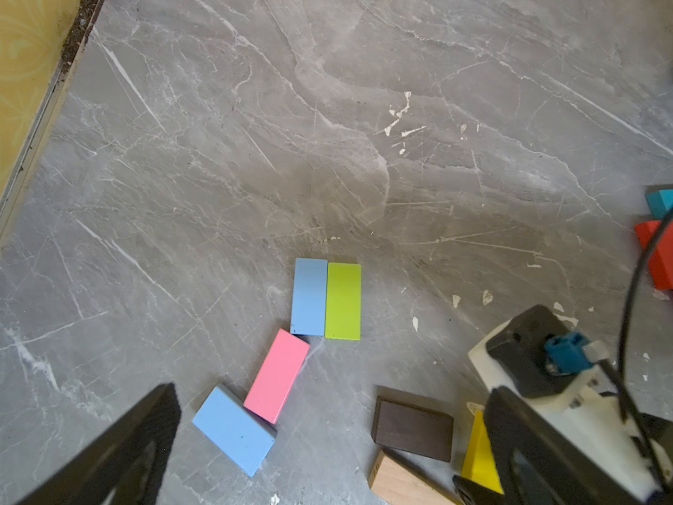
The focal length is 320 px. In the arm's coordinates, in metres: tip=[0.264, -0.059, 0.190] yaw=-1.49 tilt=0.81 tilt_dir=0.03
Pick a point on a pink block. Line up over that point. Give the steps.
Pink block: pixel (281, 367)
Going straight down, the gripper lands at: (315, 364)
Error right in the image ≈ -0.028 m
Error up in the image ≈ -0.001 m
Image right, in the arm's axes = (cos(yaw), sin(yaw)) = (cos(-1.49), sin(-1.49)) = (0.081, -0.997)
Image up, in the arm's axes = (-sin(yaw), cos(yaw)) = (0.997, 0.081)
Move = error right × image right + error up × image up = -0.028 × (0.081, -0.997) + (-0.001) × (0.997, 0.081) = (-0.003, 0.028) m
Target = tip + move = (0.264, -0.059) + (-0.003, 0.028) = (0.261, -0.031) m
Length of the move = √((-0.003)² + 0.028²) = 0.028 m
Lined up before the move (within 0.02 m)? 0.028 ≥ 0.02, so no
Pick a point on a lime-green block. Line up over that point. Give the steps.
Lime-green block: pixel (344, 275)
Going straight down, the gripper lands at: (315, 364)
Error right in the image ≈ 0.024 m
Error up in the image ≈ 0.069 m
Image right, in the arm's axes = (cos(yaw), sin(yaw)) = (cos(-1.49), sin(-1.49)) = (0.081, -0.997)
Image up, in the arm's axes = (-sin(yaw), cos(yaw)) = (0.997, 0.081)
Move = error right × image right + error up × image up = 0.024 × (0.081, -0.997) + 0.069 × (0.997, 0.081) = (0.071, -0.018) m
Target = tip + move = (0.264, -0.059) + (0.071, -0.018) = (0.335, -0.077) m
Length of the move = √(0.071² + (-0.018)²) = 0.073 m
Lined up before the move (within 0.02 m)? 0.073 ≥ 0.02, so no
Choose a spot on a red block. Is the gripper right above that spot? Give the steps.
Red block: pixel (671, 265)
Going straight down, the gripper lands at: (315, 364)
Error right in the image ≈ 0.330 m
Error up in the image ≈ 0.079 m
Image right, in the arm's axes = (cos(yaw), sin(yaw)) = (cos(-1.49), sin(-1.49)) = (0.081, -0.997)
Image up, in the arm's axes = (-sin(yaw), cos(yaw)) = (0.997, 0.081)
Move = error right × image right + error up × image up = 0.330 × (0.081, -0.997) + 0.079 × (0.997, 0.081) = (0.105, -0.323) m
Target = tip + move = (0.264, -0.059) + (0.105, -0.323) = (0.369, -0.382) m
Length of the move = √(0.105² + (-0.323)²) = 0.340 m
Lined up (within 0.02 m)? 0.340 ≥ 0.02, so no
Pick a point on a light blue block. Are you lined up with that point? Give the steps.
Light blue block: pixel (234, 428)
Going straight down, the gripper lands at: (315, 364)
Error right in the image ≈ -0.063 m
Error up in the image ≈ -0.041 m
Image right, in the arm's axes = (cos(yaw), sin(yaw)) = (cos(-1.49), sin(-1.49)) = (0.081, -0.997)
Image up, in the arm's axes = (-sin(yaw), cos(yaw)) = (0.997, 0.081)
Move = error right × image right + error up × image up = -0.063 × (0.081, -0.997) + (-0.041) × (0.997, 0.081) = (-0.046, 0.059) m
Target = tip + move = (0.264, -0.059) + (-0.046, 0.059) = (0.218, 0.000) m
Length of the move = √((-0.046)² + 0.059²) = 0.075 m
Lined up (within 0.02 m)? 0.075 ≥ 0.02, so no
